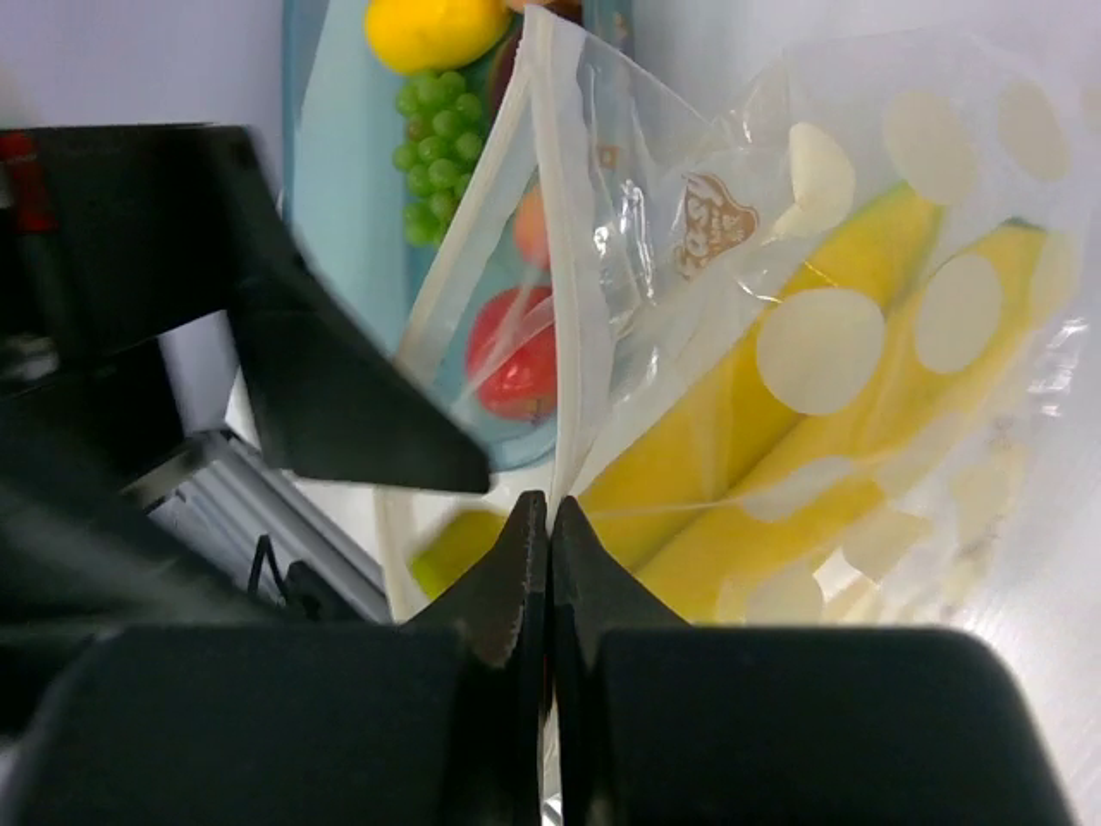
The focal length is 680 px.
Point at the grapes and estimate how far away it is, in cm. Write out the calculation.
Pixel: (439, 147)
Edge pixels: (433, 244), (444, 71)
Size in the image = √((444 - 433)² + (244 - 71)²) = 173 px
True size ≈ 11.3 cm
Depth = focal length · true size / size in the image = 680 · 11.3 / 173 = 44.4 cm
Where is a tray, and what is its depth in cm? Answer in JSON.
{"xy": [336, 207], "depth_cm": 52.1}
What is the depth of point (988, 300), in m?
0.286
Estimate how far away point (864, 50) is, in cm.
32.4
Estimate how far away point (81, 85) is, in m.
0.496
